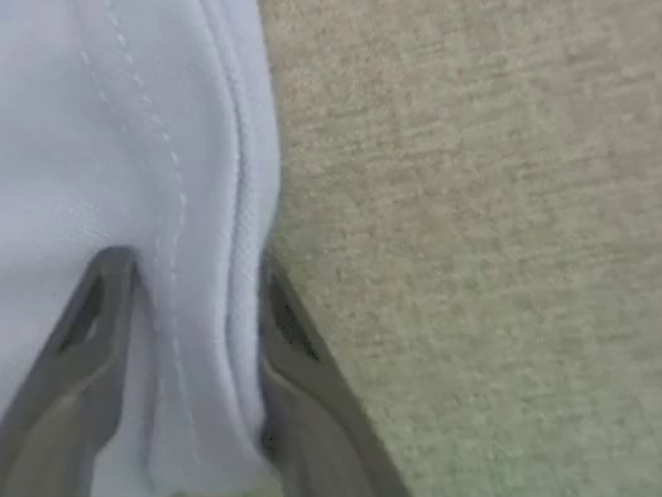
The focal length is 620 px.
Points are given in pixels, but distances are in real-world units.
pixel (542, 5)–pixel (567, 405) distance - 5.6 cm.
pixel (461, 166)–pixel (397, 201) distance - 1.0 cm.
pixel (161, 79)–pixel (181, 100) distance - 0.5 cm.
pixel (181, 100) depth - 8.8 cm.
pixel (567, 405) observed depth - 9.6 cm.
pixel (161, 79) distance from viewpoint - 8.8 cm.
depth to pixel (461, 166) - 9.6 cm.
